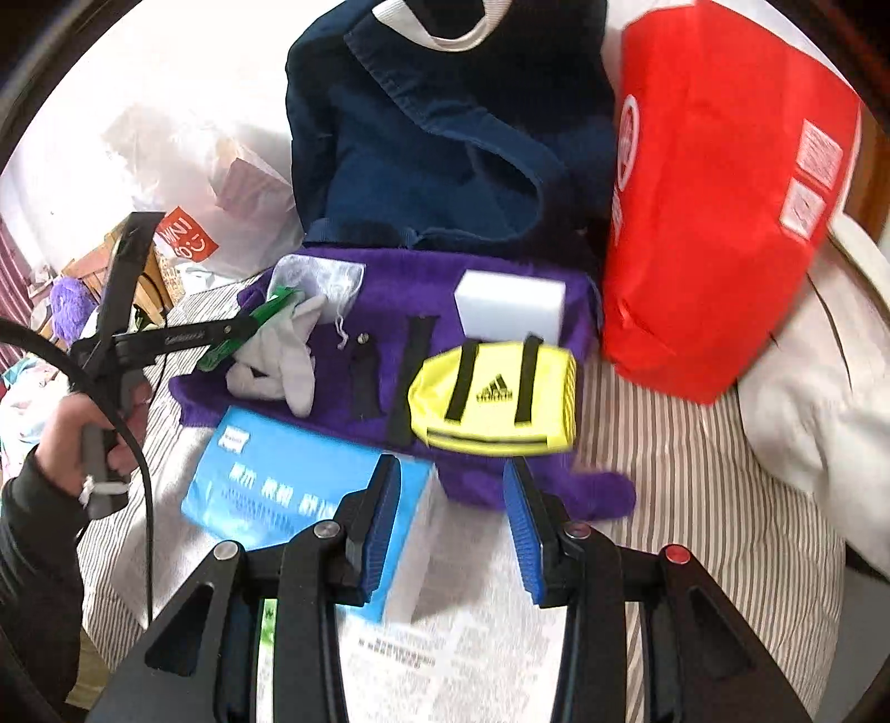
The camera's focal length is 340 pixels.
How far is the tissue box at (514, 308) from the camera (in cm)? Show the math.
Actual span ≈ 8.2 cm
Edge pixels: (456, 302), (563, 314)
Span in the image = √((563 - 456)² + (314 - 302)²) = 108 px
Distance from the camera = focal length · actual span / span in the image = 340 · 8.2 / 108 = 25.8 cm
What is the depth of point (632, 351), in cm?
22.4
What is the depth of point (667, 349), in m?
0.205
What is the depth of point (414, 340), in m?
0.296
